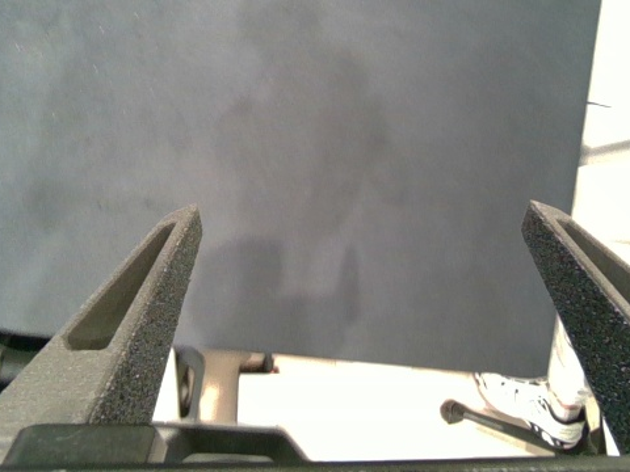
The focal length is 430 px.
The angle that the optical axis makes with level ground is 81 degrees.
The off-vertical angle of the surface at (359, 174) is 90 degrees.
